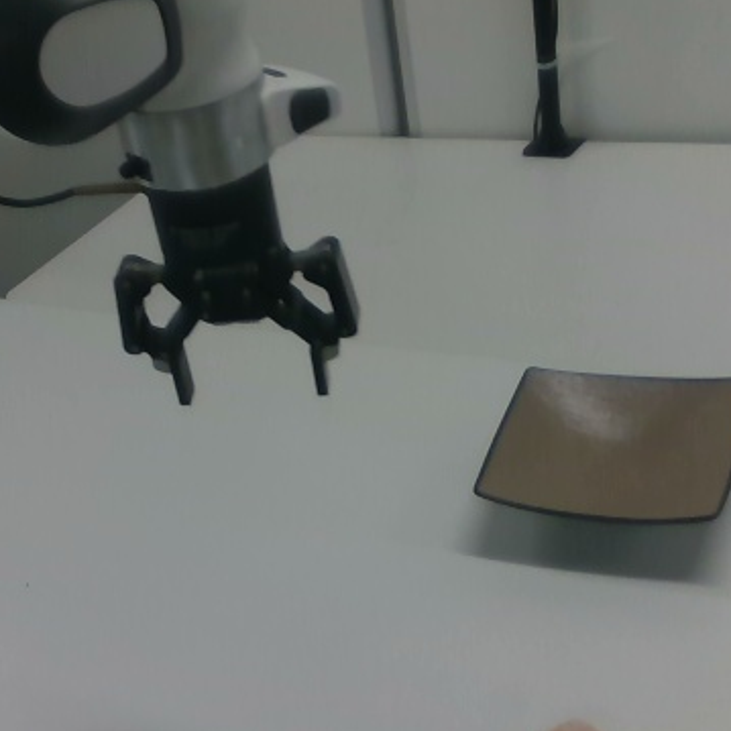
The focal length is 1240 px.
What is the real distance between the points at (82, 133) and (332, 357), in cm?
23.9
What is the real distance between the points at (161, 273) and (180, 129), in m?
0.123
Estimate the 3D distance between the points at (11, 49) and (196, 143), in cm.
12.8
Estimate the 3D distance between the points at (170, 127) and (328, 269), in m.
0.136
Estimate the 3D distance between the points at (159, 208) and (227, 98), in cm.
8.3
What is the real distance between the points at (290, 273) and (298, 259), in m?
0.010
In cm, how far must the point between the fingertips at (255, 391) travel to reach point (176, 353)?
6.2
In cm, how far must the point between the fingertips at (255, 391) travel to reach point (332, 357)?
6.3
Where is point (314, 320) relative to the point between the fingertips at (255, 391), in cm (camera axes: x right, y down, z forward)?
3.9, -4.5, -2.9
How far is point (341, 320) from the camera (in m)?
0.763
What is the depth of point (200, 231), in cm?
70.8
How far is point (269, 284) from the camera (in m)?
0.754
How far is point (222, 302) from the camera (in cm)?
76.5
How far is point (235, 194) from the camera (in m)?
0.700
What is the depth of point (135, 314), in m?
0.777
